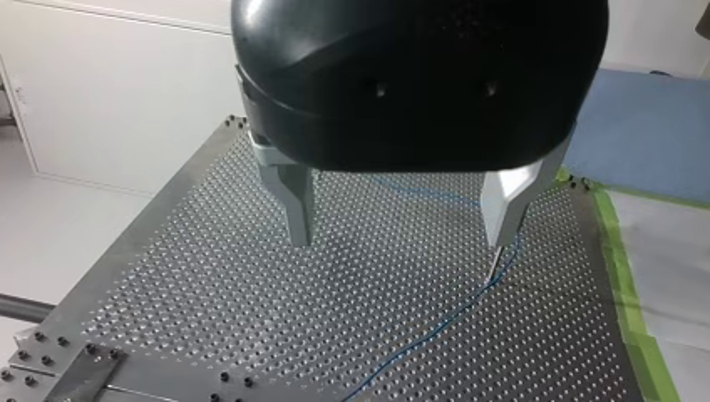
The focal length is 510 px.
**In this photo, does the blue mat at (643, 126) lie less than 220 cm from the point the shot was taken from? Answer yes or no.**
yes

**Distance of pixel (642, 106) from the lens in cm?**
134

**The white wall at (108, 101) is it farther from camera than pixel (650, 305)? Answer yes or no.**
yes

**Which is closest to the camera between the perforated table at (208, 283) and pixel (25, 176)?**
perforated table at (208, 283)

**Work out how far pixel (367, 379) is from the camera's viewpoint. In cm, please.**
64

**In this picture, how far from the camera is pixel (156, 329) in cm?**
67

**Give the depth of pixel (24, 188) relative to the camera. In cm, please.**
198

